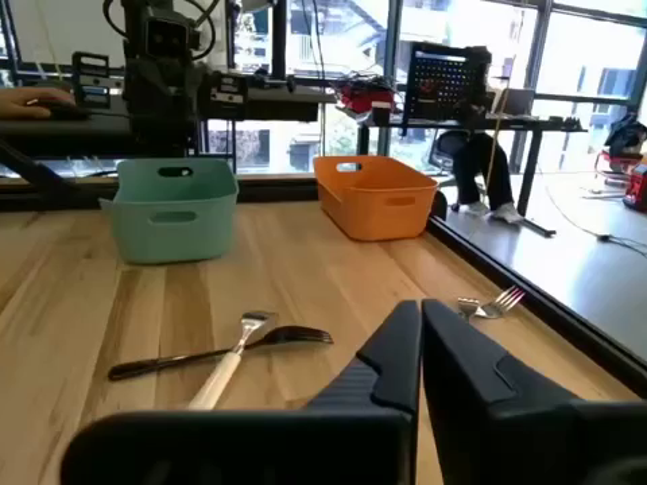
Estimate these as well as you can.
What's the left-right separation from the fingertips to the fork at <489, 310>?
Answer:
Right by 105 mm
how far ahead along the gripper direction is the fork at <489, 310>
Answer:
Approximately 314 mm
